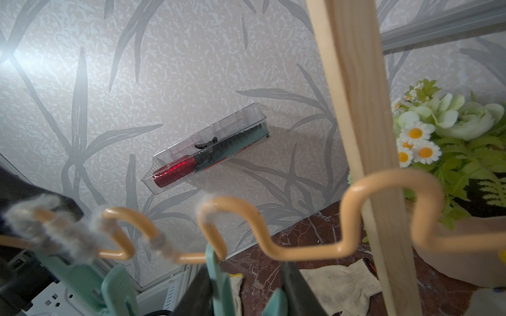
The distance from the gripper fingertips to the teal clip near 215,270 is what, in cm? Use a full sentence.

Distance from the claw tips to the teal clip near 215,270 is estimated at 2.0 centimetres.

